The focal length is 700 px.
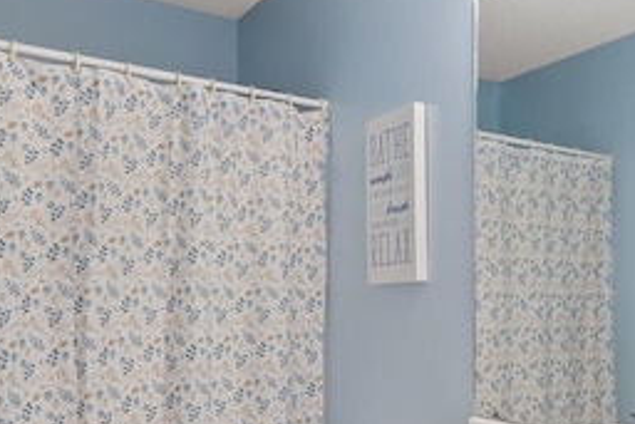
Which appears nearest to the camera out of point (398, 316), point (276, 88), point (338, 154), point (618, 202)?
point (618, 202)

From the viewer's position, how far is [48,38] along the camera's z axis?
9.62 feet

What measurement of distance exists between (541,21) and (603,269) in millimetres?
620

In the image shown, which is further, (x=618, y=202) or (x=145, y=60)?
(x=145, y=60)

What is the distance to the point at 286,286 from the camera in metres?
2.41

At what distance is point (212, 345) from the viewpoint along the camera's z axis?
227 cm

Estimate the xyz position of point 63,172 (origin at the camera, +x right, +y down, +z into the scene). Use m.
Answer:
(-0.71, -0.10, 2.19)

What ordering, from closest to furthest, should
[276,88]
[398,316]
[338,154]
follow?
[398,316], [338,154], [276,88]

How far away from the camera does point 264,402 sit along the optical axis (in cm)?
232

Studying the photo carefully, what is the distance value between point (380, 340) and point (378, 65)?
2.82 ft

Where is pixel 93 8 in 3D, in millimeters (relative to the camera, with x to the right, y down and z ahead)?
(-840, -762, 3025)

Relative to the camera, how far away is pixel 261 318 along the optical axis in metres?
2.36

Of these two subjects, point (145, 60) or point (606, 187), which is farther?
point (145, 60)

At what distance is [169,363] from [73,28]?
146 centimetres

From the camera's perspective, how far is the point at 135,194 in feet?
7.39

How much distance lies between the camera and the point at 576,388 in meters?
1.51

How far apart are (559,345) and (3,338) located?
1490mm

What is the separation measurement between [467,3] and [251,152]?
0.87m

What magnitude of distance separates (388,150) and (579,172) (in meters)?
0.68

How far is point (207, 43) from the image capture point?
10.7 feet

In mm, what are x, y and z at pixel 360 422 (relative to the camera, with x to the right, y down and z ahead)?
(145, 690, 2210)

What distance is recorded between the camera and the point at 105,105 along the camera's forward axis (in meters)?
2.24
